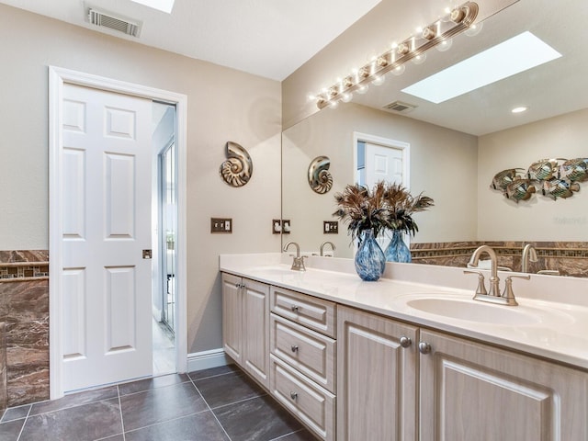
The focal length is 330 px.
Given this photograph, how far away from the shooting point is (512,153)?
1401mm

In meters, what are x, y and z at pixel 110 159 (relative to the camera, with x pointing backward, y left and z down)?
(-2.31, 1.29, -0.43)

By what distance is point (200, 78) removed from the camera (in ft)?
8.48

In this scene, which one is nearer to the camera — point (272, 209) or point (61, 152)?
point (61, 152)

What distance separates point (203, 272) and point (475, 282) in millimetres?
1874

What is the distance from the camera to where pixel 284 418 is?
186 cm

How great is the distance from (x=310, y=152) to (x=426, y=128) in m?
1.05

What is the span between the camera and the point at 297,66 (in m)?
2.70

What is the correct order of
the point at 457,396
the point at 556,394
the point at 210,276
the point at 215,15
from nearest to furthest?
the point at 556,394 < the point at 457,396 < the point at 215,15 < the point at 210,276

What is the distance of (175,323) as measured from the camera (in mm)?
2535

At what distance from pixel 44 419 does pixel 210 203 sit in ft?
5.39

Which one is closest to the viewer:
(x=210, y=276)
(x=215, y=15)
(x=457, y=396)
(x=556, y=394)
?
(x=556, y=394)

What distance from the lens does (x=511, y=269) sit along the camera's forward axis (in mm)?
1383

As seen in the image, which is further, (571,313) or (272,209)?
(272,209)

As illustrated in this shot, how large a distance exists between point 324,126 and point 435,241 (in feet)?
4.07

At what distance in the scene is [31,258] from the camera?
6.61 ft

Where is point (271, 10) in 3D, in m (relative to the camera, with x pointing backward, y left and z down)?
(-2.02, 0.14, -1.29)

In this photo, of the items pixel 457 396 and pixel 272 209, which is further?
pixel 272 209

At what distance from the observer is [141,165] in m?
2.41

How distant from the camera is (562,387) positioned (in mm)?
754

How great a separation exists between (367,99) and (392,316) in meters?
1.48

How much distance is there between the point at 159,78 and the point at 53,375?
212cm

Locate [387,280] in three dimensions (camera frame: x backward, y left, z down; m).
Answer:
(-1.87, -0.53, 0.34)
